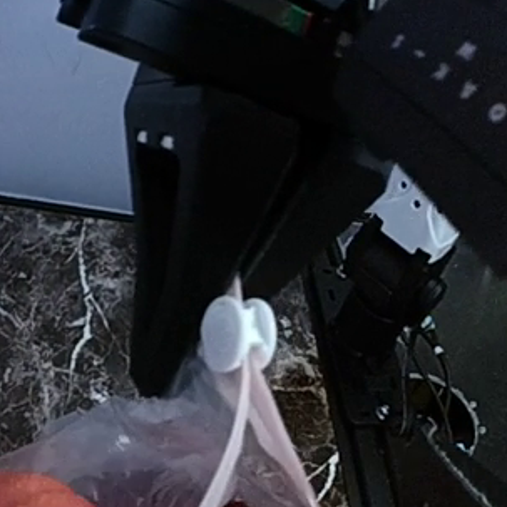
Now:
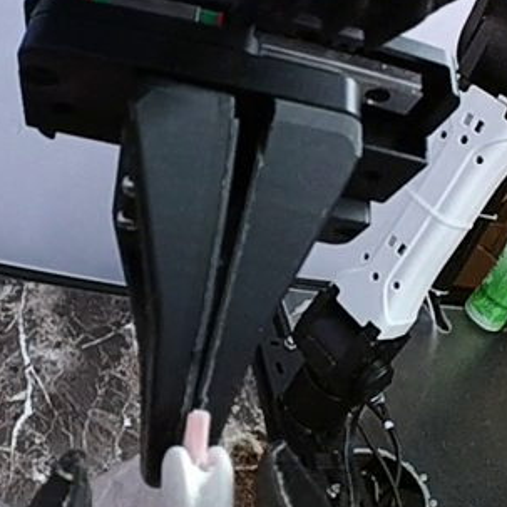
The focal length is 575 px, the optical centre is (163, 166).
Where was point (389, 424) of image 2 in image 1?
[438, 349]
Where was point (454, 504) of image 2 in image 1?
[503, 432]
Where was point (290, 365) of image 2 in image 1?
[341, 291]
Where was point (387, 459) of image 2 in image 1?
[437, 385]
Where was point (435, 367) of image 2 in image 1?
[488, 298]
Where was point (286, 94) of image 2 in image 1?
moved
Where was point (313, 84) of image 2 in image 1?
moved
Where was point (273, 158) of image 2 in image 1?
moved
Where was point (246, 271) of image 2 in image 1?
moved
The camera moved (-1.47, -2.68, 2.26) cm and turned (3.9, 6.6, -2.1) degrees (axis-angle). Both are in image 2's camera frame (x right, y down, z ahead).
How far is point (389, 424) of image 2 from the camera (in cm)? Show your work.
Match in image 1: (438, 349)
Lens distortion: too large to triangulate
Estimated depth ≈ 48.4 cm
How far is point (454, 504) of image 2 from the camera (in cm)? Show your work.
Match in image 1: (503, 432)
Lens distortion: too large to triangulate
Estimated depth ≈ 43.3 cm
